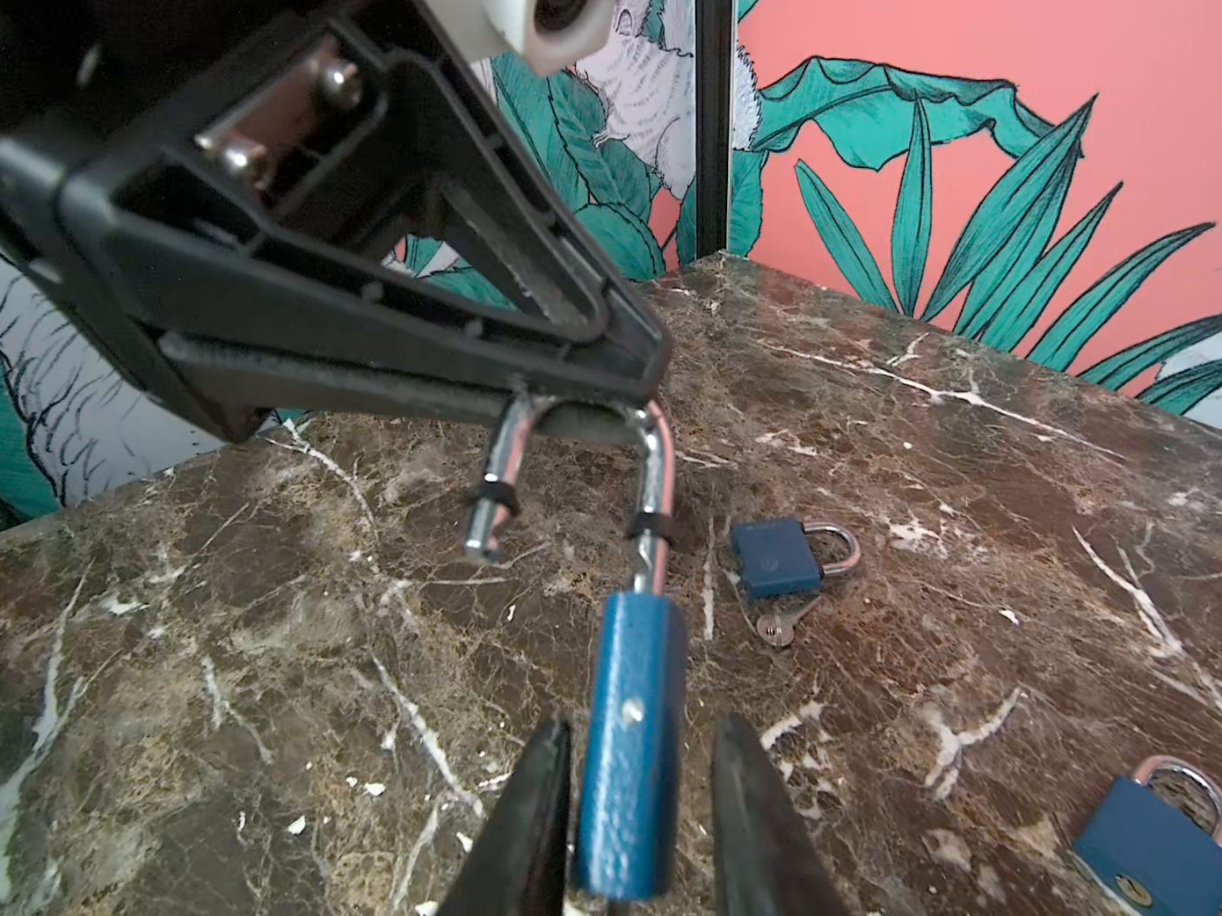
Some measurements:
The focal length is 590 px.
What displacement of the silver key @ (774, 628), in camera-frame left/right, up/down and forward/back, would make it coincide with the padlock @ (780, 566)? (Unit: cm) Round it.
1 cm right, 3 cm up, 1 cm forward
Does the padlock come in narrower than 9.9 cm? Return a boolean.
True
